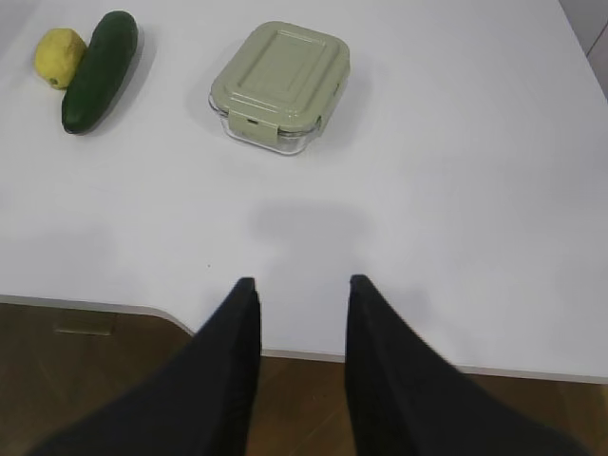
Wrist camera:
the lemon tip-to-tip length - 57 mm
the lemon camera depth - 446 mm
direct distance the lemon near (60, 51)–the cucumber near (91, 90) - 55 mm
